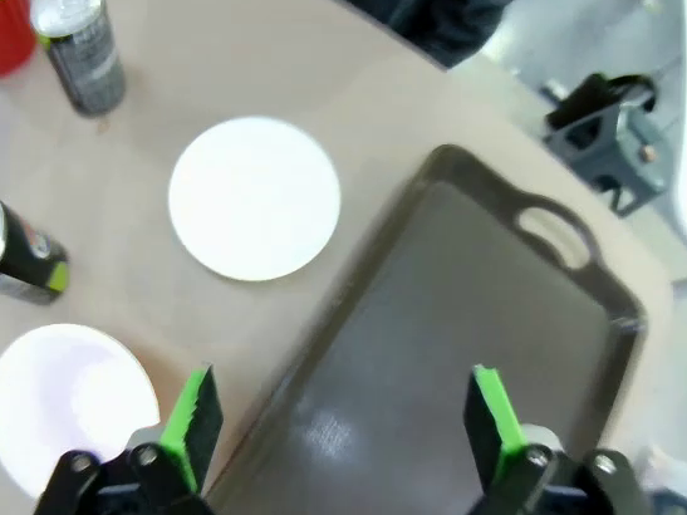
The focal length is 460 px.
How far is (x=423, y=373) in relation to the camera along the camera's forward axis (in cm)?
34.9

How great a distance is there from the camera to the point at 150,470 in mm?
88

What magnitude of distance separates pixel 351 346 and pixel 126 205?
0.671 feet

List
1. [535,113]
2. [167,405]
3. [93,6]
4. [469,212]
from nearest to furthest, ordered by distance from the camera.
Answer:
[93,6]
[167,405]
[469,212]
[535,113]

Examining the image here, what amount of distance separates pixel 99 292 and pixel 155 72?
0.193 m

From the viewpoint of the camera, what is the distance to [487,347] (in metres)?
0.367

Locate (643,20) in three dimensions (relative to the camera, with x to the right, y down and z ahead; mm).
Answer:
(2000, -1566, 2267)

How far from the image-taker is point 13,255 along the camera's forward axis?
0.208 m

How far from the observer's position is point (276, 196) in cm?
33.0

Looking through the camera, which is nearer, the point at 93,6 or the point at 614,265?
the point at 93,6

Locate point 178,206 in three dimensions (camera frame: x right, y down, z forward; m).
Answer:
(-0.116, -0.036, 0.307)

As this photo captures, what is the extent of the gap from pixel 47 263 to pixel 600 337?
479 millimetres

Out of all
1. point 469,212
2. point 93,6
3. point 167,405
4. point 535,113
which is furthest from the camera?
point 535,113

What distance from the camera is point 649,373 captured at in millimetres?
405

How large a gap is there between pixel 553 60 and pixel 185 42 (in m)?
2.078

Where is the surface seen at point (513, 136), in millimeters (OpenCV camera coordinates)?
(169, -120, 421)

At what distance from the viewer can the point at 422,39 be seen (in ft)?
1.905

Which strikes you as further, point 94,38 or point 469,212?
point 469,212

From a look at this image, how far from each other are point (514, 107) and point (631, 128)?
0.575m

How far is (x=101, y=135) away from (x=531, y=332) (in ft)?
1.335

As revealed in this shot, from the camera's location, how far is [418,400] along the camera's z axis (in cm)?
34.4

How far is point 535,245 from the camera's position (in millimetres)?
399

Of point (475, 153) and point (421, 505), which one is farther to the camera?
point (475, 153)
